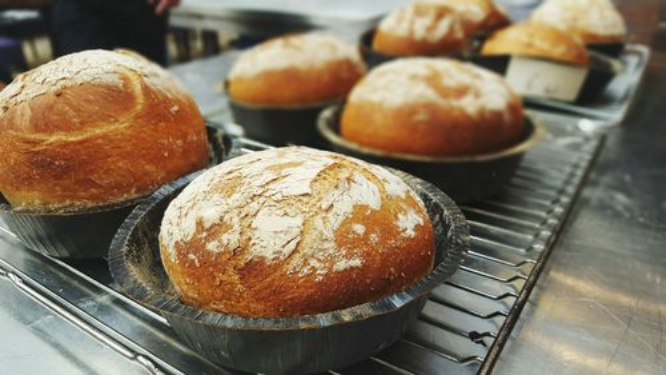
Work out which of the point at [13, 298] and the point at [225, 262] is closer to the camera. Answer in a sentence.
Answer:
It's the point at [225, 262].
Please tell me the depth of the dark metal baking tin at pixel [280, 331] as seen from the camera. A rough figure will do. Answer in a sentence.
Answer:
It's about 48 cm away.
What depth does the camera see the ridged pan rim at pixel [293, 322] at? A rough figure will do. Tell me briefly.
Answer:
Around 49 cm.
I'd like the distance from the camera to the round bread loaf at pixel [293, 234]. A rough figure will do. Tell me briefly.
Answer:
Close to 53 cm.
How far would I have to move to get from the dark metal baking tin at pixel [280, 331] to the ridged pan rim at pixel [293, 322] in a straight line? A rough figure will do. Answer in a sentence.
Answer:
They're about 1 cm apart.
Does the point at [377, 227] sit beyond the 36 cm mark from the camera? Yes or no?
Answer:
Yes.
